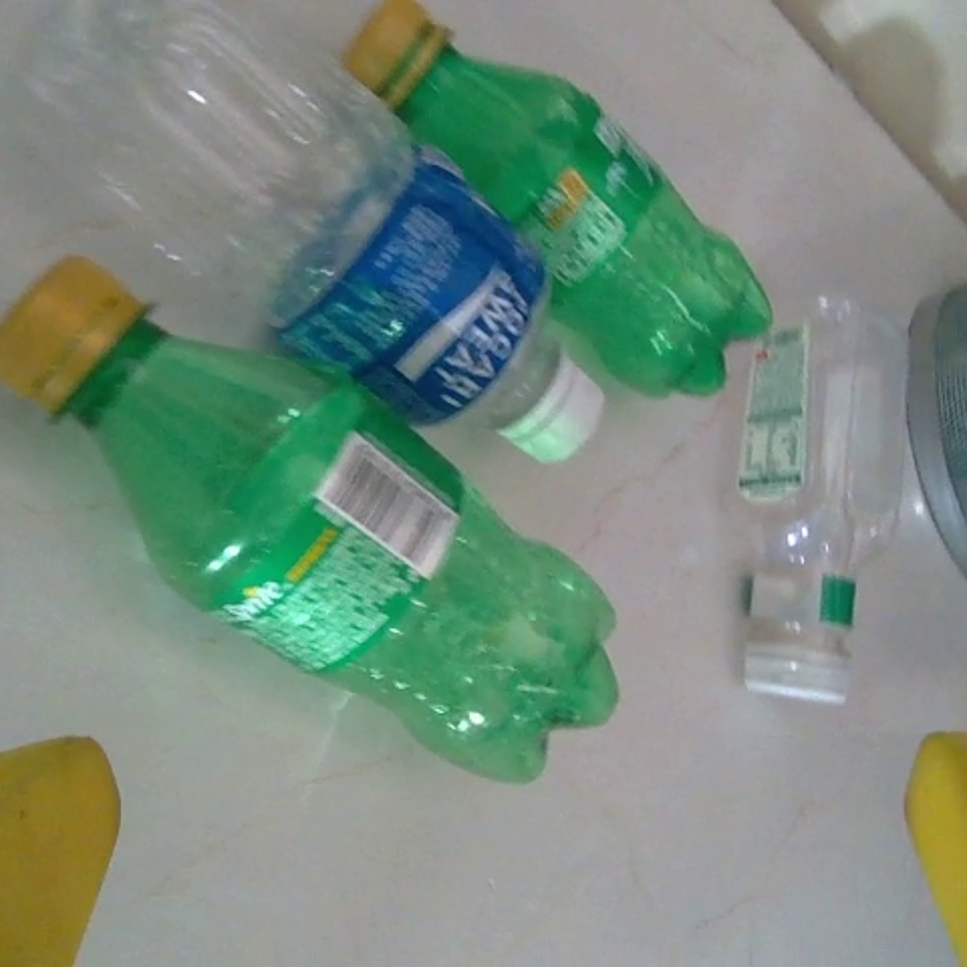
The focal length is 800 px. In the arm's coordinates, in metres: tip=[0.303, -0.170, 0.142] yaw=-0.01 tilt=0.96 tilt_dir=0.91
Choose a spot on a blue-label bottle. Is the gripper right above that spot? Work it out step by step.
Blue-label bottle: pixel (395, 283)
Spot straight below the gripper: (161, 737)
Offset right in the picture: about 0.024 m
Offset up in the picture: about 0.102 m
Picture right, in the arm's axes = (cos(yaw), sin(yaw)) = (cos(-0.01), sin(-0.01)) = (1.000, -0.010)
Picture up, in the arm's axes = (-sin(yaw), cos(yaw)) = (0.010, 1.000)
Move = offset right * picture right + offset up * picture up = 0.024 * (1.000, -0.010) + 0.102 * (0.010, 1.000) = (0.025, 0.102) m
Goal = tip + move = (0.303, -0.170) + (0.025, 0.102) = (0.328, -0.068) m
Length of the move = sqrt(0.025^2 + 0.102^2) = 0.105 m
Lined up (within 0.02 m)? 0.105 >= 0.02, so no
